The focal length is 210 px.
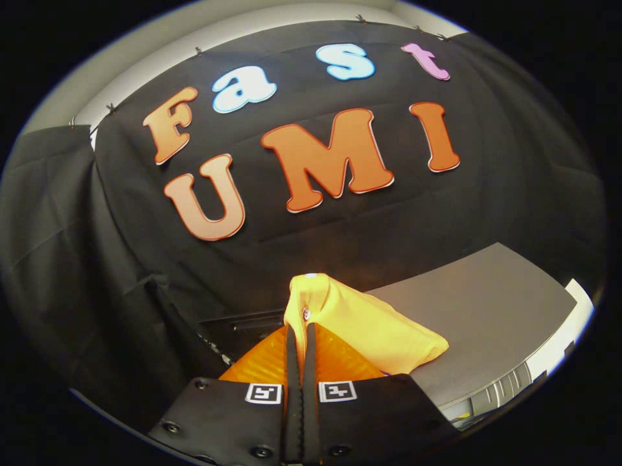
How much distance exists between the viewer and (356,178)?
0.686 m

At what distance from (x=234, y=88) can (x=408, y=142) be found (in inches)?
26.62

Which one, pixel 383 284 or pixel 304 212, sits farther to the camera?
pixel 383 284

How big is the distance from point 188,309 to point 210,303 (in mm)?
116

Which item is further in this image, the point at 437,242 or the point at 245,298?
the point at 245,298

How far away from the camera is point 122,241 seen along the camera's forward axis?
2.256 ft

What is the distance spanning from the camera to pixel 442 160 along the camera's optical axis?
0.650m

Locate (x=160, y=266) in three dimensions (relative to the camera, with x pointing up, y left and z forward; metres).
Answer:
(-0.174, 0.695, 0.791)

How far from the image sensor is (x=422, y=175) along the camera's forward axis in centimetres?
67.6

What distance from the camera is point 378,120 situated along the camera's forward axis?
610 millimetres

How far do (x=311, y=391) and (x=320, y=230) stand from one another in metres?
0.697

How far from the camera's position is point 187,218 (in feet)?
2.474

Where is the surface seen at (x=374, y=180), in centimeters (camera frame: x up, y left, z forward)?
(20.6, -22.0, 68.8)

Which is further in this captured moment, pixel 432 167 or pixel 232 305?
pixel 232 305

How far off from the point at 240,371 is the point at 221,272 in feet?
2.795

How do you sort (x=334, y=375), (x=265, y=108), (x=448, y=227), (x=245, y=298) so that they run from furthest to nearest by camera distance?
(x=245, y=298) → (x=448, y=227) → (x=265, y=108) → (x=334, y=375)

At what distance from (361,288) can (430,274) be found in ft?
1.621

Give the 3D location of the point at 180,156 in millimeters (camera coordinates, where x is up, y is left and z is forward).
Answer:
(352, 503, 663)

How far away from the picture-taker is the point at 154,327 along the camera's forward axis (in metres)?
0.644

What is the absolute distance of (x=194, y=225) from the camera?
0.764 meters

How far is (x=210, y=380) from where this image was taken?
0.058 meters

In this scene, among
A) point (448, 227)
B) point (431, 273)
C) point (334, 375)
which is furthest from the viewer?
point (448, 227)

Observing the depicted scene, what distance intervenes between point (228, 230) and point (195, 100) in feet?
2.104
